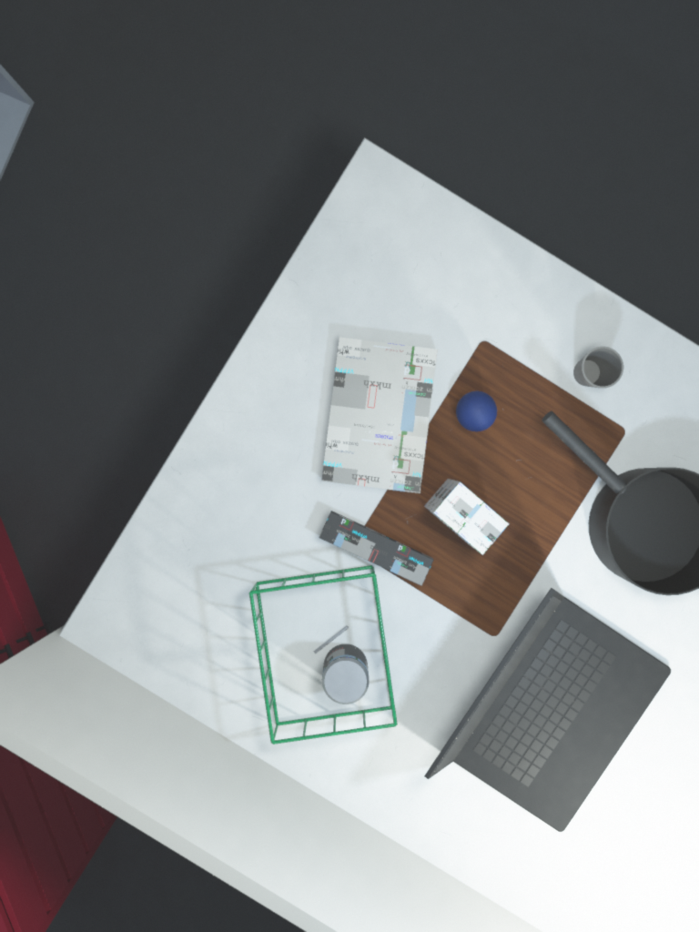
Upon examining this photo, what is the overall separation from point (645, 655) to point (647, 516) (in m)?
0.232

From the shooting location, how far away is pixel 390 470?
4.894 feet

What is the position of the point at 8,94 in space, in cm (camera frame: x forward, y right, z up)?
(214.8, -80.8, 88.2)

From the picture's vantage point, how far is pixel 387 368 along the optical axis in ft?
4.886

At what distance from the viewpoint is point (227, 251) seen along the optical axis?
218.4cm

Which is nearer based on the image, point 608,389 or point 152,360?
point 608,389

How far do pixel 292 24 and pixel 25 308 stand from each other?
3.073ft

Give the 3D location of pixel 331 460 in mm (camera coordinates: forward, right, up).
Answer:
(1491, -29, 10)

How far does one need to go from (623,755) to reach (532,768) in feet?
0.517

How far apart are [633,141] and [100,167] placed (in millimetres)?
1284

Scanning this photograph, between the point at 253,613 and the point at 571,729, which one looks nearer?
the point at 253,613

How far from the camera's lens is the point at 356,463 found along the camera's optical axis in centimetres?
149.1

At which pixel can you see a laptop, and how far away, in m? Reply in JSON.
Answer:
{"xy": [555, 711], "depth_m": 1.514}

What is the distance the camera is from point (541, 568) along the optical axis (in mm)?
1523

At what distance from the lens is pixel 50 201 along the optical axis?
2.181 meters

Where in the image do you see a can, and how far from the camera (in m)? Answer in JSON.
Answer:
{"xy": [345, 673], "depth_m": 1.414}

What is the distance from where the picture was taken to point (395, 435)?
1.491 m

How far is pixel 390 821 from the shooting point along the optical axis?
5.014 ft

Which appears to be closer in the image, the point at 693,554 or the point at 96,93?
the point at 693,554
